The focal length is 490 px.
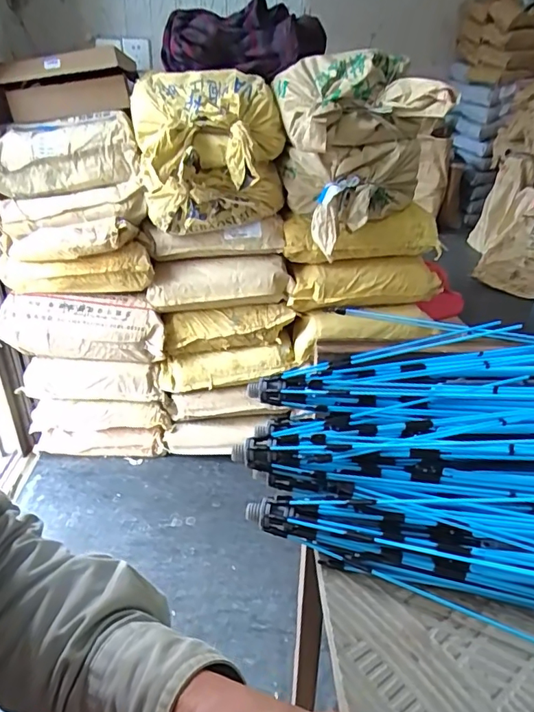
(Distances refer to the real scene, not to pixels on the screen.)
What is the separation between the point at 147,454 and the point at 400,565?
51.18 inches

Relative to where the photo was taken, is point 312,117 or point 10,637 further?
point 312,117

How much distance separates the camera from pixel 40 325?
1324 mm

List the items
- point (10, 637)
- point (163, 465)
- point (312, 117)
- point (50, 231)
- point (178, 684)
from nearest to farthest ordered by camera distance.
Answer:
point (178, 684) → point (10, 637) → point (312, 117) → point (50, 231) → point (163, 465)

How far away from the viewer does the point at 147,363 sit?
144.1 cm

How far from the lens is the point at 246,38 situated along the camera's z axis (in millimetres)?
1223

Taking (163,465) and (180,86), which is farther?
(163,465)

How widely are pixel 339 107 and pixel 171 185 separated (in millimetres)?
428

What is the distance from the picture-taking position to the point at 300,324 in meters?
1.48

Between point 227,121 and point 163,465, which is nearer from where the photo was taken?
point 227,121

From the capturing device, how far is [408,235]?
134.2 cm

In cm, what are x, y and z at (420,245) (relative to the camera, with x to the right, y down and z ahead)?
(41.6, -29.9, 135.6)

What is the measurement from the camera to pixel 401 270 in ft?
4.60

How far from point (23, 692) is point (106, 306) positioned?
1.19 metres

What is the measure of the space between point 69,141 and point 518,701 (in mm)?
1329

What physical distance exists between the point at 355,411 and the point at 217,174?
0.95 metres

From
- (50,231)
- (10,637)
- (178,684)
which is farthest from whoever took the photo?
(50,231)

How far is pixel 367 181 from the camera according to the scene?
1.26 m

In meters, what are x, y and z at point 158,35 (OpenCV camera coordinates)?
(-0.305, -0.901, 1.393)

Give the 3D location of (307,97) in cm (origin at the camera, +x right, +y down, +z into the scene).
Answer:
(9.2, -59.7, 115.3)

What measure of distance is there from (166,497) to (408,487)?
1.20 metres

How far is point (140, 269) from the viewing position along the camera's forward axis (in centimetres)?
128.5

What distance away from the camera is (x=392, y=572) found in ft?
1.15
